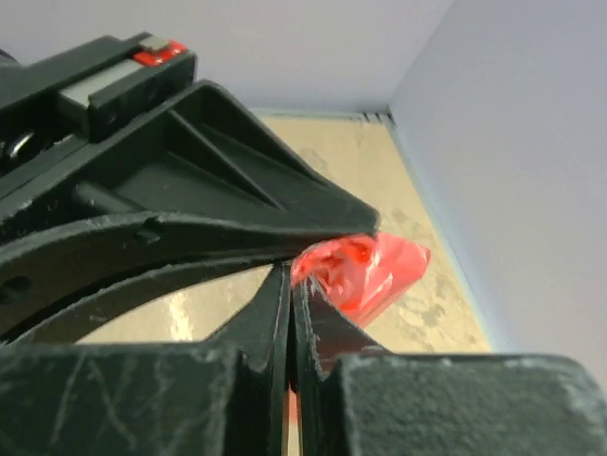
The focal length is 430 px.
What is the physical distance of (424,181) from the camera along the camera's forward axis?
0.803m

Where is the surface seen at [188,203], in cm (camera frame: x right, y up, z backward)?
(-3.5, 0.7, -12.9)

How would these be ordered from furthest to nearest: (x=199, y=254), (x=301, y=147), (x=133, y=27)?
(x=301, y=147)
(x=133, y=27)
(x=199, y=254)

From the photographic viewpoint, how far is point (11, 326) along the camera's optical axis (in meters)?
0.100

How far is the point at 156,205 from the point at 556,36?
2.103 feet

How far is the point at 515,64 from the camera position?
630mm

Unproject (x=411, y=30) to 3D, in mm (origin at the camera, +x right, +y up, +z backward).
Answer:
(193, 354, -760)

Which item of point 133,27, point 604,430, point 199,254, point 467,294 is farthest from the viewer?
point 467,294

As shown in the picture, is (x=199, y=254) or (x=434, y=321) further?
(x=434, y=321)

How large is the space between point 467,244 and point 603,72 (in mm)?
316

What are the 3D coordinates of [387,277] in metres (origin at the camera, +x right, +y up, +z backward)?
(0.030, -0.018, -0.155)

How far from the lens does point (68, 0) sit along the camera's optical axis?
1.846ft

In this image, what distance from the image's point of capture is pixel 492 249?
68.3cm

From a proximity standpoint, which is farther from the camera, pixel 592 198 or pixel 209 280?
pixel 592 198

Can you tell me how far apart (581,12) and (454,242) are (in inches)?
14.69

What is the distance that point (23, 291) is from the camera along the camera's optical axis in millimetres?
97

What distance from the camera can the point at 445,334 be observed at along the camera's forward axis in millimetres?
638

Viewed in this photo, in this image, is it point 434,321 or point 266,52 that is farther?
point 266,52

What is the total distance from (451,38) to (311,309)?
2.534 feet

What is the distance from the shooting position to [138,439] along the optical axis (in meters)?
0.029

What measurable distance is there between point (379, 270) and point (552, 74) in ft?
1.886

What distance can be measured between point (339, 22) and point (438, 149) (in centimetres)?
28.4

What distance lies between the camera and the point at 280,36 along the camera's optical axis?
0.700 metres
